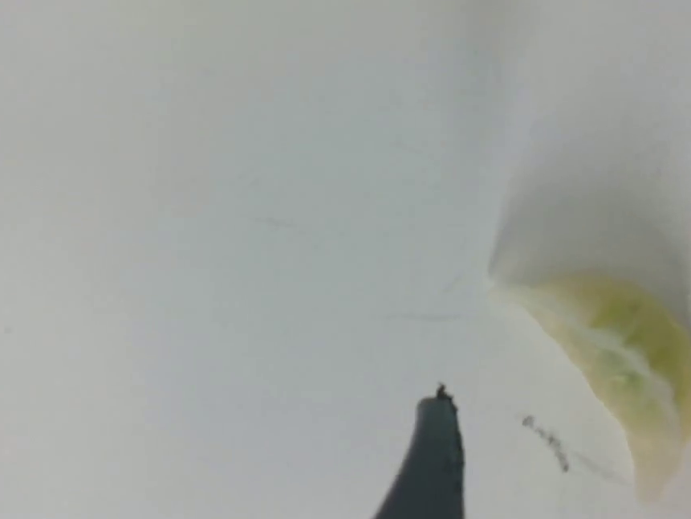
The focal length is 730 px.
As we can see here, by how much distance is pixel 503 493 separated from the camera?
180 mm

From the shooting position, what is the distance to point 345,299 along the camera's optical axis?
18.0 cm

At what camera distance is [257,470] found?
18.5cm

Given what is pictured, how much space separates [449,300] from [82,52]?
4.29 inches

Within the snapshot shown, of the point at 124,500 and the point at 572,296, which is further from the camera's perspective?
the point at 124,500

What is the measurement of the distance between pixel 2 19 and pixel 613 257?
0.160 metres

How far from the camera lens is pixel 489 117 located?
0.574 feet

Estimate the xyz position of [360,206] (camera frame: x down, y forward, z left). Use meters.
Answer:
(-0.013, 0.179, -0.004)

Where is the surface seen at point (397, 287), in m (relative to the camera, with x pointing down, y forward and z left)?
(0.007, 0.179, -0.013)

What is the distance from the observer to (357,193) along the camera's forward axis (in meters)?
0.179

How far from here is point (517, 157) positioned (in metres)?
0.175

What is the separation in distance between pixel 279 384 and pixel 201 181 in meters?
0.054

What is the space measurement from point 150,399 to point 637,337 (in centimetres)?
11.9

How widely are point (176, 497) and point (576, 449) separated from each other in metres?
0.102

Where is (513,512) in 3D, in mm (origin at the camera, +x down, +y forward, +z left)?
(64, 181, -42)

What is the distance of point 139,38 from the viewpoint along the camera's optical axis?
181 mm

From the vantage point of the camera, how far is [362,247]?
0.179 metres

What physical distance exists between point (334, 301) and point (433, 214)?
0.033 metres

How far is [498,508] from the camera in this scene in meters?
0.181
